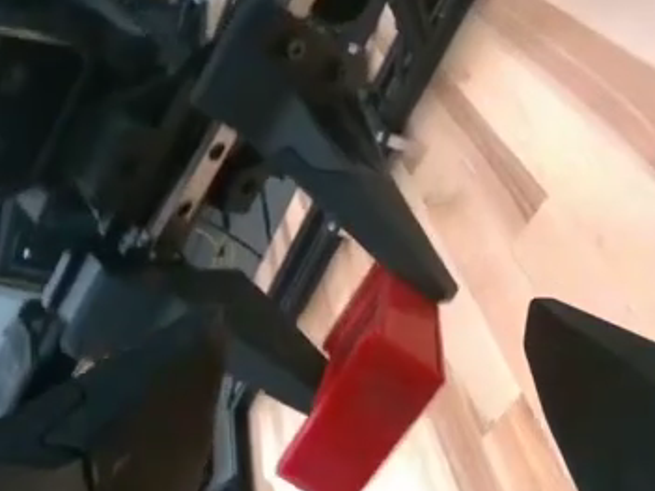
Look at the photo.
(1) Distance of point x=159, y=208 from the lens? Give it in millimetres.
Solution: 178 mm
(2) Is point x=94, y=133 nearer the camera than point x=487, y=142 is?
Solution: Yep
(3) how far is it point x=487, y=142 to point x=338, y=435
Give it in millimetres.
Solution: 373 mm
